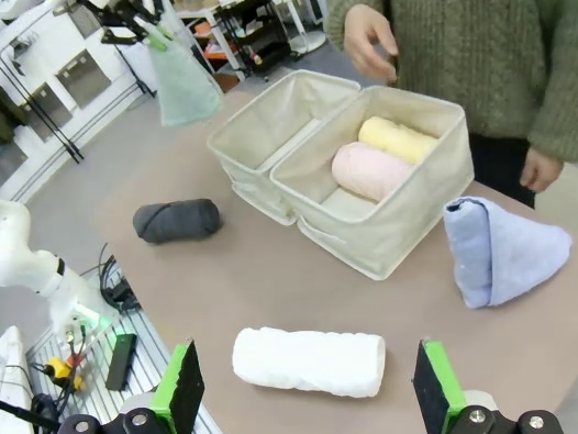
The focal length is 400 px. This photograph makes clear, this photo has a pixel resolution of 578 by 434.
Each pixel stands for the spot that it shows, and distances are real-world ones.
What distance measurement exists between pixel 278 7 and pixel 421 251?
10.237ft

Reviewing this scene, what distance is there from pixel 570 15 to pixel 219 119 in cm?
94.9

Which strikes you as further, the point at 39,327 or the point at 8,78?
the point at 8,78

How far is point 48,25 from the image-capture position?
128.71 inches

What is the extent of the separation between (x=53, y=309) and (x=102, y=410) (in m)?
0.320

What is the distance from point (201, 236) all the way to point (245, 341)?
1.087 feet

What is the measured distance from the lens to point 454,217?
411mm

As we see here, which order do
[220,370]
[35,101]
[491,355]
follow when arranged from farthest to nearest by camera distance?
[35,101]
[220,370]
[491,355]

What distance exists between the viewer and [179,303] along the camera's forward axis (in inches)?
29.24

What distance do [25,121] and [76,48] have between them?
0.930 m

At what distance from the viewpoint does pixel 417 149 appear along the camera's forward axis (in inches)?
25.75

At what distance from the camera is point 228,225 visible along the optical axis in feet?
2.716

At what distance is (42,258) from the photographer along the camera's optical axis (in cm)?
87.3

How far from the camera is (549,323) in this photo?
45.4 cm

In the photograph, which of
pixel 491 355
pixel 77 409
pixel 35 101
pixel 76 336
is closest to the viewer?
pixel 491 355

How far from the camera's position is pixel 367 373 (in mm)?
444

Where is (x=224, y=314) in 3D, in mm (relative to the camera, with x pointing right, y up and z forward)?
(-115, -172, 685)

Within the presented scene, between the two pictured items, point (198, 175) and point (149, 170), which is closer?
point (198, 175)

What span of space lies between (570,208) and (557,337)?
1.300 m

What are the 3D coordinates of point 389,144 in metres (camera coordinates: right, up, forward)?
(0.178, 0.130, 0.687)

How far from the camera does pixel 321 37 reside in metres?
3.354

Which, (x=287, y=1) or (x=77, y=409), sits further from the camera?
(x=287, y=1)

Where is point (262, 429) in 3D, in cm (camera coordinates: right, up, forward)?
(-4.1, -30.7, 52.2)
